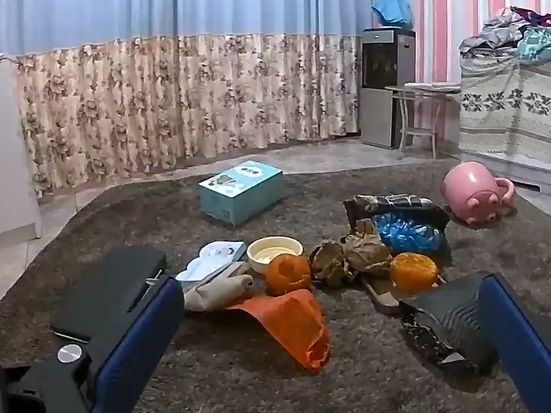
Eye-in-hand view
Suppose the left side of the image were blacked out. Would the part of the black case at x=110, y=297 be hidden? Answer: yes
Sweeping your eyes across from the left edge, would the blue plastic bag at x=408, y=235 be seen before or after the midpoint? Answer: after
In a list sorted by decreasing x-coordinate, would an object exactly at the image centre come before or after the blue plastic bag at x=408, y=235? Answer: after
